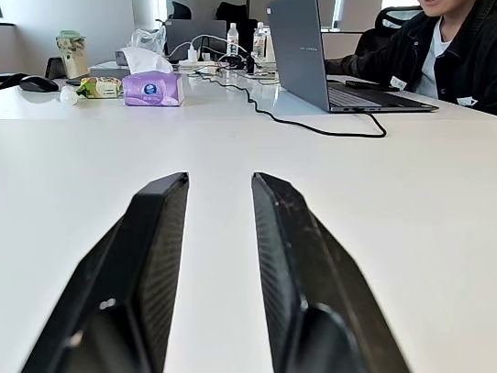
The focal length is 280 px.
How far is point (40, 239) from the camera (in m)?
0.215
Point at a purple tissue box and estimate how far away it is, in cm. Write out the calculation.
Pixel: (160, 89)
Edge pixels: (124, 88), (182, 88)
Size in the image = 182 - 124 = 58 px
Actual size ≈ 12.6 cm
Depth = focal length × actual size / size in the image = 280 × 12.6 / 58 = 60.8 cm
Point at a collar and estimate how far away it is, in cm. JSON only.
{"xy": [459, 48], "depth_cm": 73.8}
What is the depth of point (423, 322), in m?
0.154
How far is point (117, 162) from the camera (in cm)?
34.6
